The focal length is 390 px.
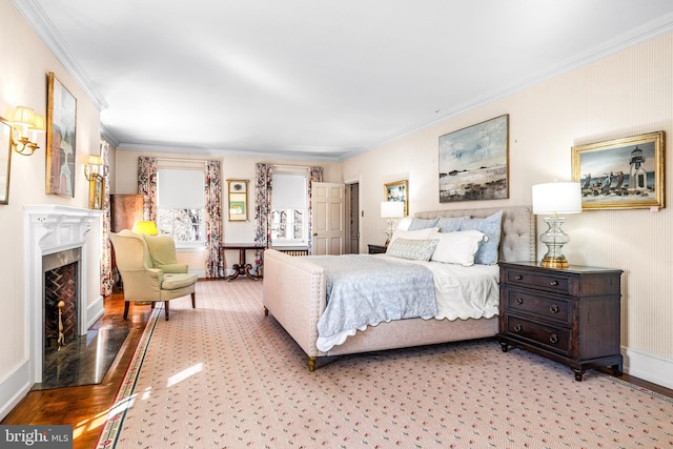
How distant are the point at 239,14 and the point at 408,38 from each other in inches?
51.5

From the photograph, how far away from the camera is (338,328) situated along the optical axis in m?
3.02

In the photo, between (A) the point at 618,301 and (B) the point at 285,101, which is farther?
(B) the point at 285,101

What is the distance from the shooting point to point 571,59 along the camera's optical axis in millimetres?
3391

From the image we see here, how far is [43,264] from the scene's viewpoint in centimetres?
290

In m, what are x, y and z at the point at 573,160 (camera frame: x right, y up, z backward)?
(2.08, 0.56, -3.38)

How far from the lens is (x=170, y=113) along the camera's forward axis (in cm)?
515

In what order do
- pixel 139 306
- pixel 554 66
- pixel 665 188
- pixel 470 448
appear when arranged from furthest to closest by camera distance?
pixel 139 306, pixel 554 66, pixel 665 188, pixel 470 448

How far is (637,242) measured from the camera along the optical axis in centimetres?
295

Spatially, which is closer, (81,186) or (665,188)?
(665,188)

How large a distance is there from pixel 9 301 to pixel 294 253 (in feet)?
19.2

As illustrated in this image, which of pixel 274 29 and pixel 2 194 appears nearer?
pixel 2 194

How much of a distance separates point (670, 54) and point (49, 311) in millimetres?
5550

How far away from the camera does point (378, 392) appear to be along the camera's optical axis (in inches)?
102

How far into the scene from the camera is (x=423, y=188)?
5.61m

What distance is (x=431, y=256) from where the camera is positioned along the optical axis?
409 centimetres

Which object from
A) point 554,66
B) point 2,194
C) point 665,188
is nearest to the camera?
point 2,194

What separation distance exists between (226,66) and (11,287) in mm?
2438

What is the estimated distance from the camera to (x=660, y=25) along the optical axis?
2760 mm

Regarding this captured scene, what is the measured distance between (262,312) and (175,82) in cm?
282

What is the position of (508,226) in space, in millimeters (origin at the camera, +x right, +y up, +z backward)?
(1778, -22, -3988)

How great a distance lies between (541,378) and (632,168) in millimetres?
1747

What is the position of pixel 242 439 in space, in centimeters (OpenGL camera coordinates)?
(-49, -113, -202)
